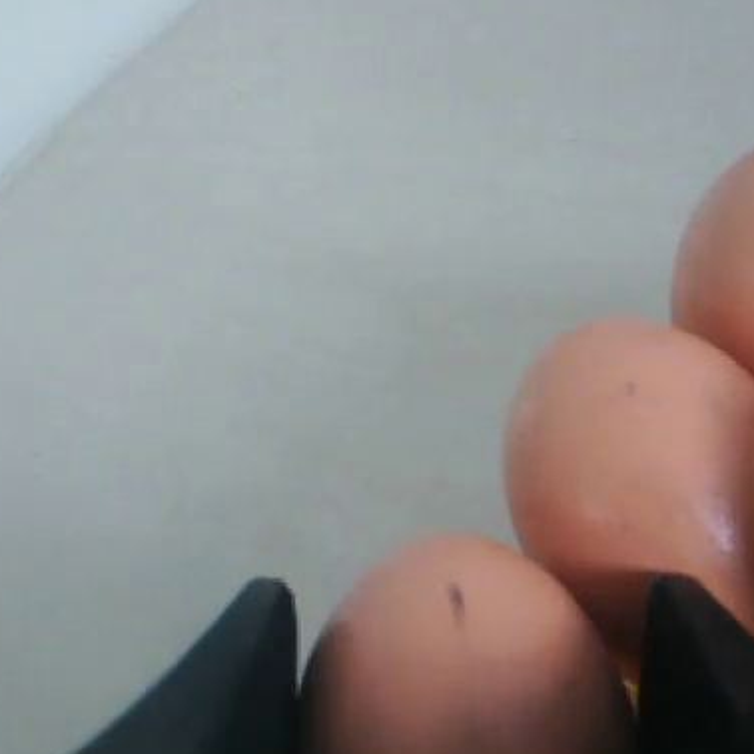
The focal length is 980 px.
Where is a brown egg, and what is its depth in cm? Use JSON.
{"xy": [463, 751], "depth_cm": 9.8}
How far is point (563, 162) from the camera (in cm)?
32.7
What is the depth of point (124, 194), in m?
0.507
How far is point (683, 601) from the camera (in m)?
0.109
